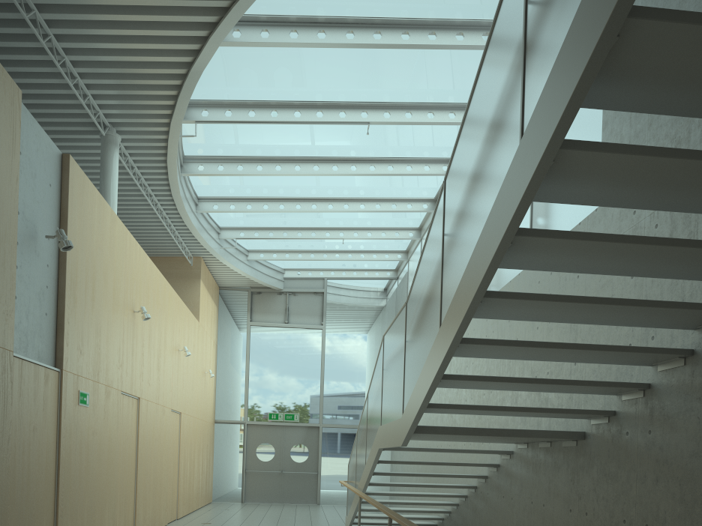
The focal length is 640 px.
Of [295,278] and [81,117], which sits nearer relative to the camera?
[81,117]

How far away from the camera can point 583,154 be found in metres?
2.63

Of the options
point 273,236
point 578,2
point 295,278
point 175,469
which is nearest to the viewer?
point 578,2

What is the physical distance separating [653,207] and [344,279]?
14.8 meters

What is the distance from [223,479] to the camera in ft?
52.3

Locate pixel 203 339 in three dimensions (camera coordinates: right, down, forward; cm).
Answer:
(-334, 169, 1465)

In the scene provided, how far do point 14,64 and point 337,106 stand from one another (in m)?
3.85

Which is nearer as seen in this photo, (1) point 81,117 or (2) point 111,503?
(2) point 111,503

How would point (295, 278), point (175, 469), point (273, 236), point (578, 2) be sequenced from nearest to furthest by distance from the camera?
point (578, 2) → point (175, 469) → point (273, 236) → point (295, 278)

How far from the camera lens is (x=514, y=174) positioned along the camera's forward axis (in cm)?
287

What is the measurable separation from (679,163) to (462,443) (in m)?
7.21

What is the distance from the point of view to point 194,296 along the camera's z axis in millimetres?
14274

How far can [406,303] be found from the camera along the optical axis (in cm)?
562

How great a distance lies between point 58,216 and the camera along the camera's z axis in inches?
256

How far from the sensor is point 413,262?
1542 cm

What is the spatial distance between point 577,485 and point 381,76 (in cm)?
571

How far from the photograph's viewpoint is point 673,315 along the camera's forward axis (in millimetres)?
3630

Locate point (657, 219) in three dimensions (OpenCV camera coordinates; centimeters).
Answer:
(213, -29, 468)

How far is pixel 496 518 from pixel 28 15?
6.86 meters

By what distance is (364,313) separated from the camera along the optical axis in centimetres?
1751

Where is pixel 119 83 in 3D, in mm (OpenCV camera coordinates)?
(-2506, -1843, 7851)

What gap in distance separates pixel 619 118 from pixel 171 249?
1031 cm

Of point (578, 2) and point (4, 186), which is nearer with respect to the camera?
point (578, 2)
